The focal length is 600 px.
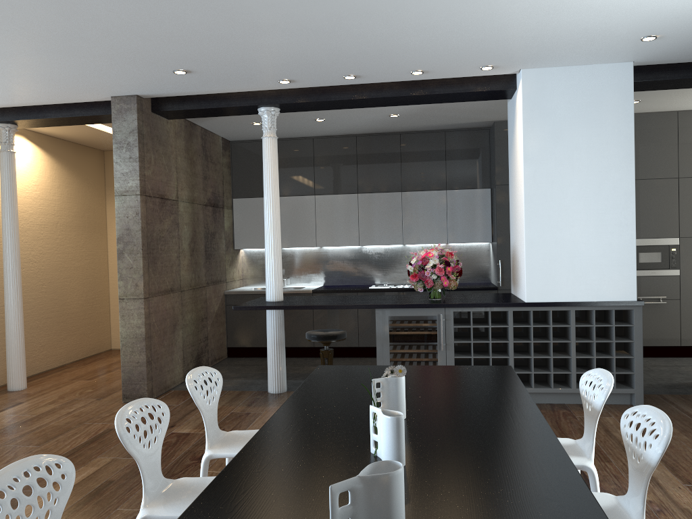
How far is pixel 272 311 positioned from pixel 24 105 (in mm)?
3267

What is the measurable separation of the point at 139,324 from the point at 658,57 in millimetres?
5264

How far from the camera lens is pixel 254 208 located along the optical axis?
27.6 feet

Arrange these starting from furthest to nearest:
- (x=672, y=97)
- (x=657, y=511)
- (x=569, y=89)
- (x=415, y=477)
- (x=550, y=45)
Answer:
(x=672, y=97) > (x=569, y=89) > (x=550, y=45) > (x=657, y=511) > (x=415, y=477)

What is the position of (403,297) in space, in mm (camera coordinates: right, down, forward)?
(591, 388, 6198)

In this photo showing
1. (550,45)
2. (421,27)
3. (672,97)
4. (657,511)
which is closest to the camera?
(657,511)

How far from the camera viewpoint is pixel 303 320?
7939 mm

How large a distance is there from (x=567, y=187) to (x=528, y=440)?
11.4 feet

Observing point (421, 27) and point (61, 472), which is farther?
point (421, 27)

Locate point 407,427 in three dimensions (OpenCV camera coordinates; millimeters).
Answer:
(257, 698, 2491)

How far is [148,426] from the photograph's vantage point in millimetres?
2587

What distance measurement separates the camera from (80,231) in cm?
834

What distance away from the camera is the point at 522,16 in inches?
159

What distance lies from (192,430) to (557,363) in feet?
11.0

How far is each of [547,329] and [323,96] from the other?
3.06 m

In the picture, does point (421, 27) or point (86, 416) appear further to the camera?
point (86, 416)

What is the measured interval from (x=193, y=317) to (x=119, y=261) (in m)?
1.40

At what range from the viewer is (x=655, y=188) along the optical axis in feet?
23.8

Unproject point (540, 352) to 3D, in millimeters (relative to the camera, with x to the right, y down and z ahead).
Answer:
(1808, 865, 5577)

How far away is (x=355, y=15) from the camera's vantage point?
12.9 feet

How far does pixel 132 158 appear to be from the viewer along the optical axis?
581 cm

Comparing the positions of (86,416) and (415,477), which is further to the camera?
(86,416)

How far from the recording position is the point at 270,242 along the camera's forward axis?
607 cm
